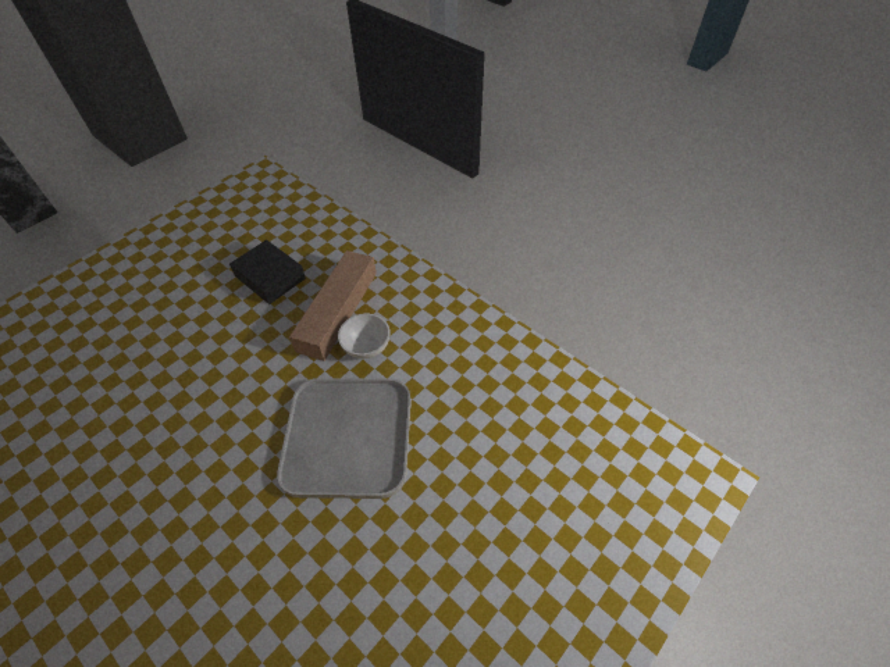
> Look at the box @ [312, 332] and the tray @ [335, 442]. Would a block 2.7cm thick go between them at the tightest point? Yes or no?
yes
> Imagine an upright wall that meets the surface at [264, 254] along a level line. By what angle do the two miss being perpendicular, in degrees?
0
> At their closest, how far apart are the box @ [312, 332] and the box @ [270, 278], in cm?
6.2
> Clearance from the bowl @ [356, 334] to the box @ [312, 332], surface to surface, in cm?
1.0
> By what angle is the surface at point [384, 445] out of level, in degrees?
0
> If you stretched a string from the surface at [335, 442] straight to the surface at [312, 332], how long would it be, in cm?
18.0
